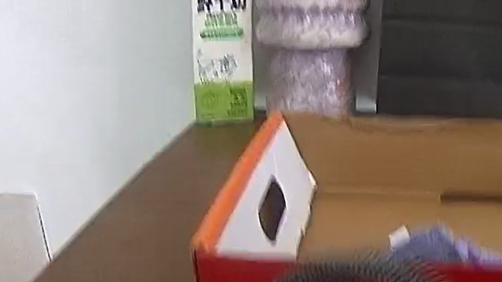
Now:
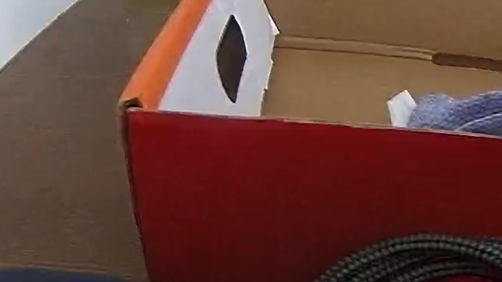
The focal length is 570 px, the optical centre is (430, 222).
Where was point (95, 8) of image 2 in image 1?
[172, 160]
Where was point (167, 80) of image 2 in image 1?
[222, 230]
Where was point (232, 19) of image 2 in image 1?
[273, 179]
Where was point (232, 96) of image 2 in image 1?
[272, 240]
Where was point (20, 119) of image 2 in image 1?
[119, 249]
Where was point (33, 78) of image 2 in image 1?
[126, 218]
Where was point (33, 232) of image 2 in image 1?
out of view
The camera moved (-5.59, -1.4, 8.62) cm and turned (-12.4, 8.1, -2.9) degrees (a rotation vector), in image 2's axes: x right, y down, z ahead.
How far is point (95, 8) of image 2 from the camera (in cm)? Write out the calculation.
Same point in image 1: (172, 160)
Lens distortion: too large to triangulate
Estimated depth ≈ 37.8 cm
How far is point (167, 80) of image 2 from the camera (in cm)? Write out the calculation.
Same point in image 1: (222, 230)
Lens distortion: too large to triangulate
Estimated depth ≈ 15.3 cm
